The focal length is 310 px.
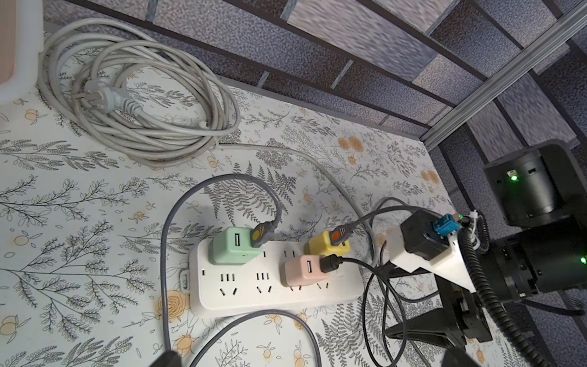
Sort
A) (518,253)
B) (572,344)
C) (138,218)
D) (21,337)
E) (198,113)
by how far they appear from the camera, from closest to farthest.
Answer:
(21,337)
(518,253)
(138,218)
(198,113)
(572,344)

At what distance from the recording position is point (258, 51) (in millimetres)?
557

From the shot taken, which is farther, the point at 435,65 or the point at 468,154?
the point at 468,154

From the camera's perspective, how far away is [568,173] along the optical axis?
0.253m

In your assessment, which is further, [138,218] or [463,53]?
[463,53]

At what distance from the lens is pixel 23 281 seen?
27.2 cm

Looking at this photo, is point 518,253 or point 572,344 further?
point 572,344

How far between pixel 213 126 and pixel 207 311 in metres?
0.228

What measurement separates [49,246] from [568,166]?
0.462 meters

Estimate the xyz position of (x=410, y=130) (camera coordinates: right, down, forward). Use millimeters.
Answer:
(334, -141, 869)

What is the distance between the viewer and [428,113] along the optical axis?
82.6 cm

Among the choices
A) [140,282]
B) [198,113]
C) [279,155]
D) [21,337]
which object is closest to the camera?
[21,337]

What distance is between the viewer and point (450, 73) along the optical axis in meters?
0.721

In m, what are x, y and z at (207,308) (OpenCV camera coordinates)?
(-0.084, 0.115, 0.310)

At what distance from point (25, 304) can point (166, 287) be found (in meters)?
0.110

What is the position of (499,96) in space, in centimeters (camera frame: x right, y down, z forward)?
(52.5, -20.6, 77.0)

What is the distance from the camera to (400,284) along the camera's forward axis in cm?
51.5

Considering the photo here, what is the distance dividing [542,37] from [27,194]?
0.954 m

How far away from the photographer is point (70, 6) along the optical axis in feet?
1.414

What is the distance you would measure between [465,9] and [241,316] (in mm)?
644

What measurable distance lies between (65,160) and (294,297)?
284mm

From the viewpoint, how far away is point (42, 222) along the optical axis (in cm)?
30.1

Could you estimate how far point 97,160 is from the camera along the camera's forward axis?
1.169 feet
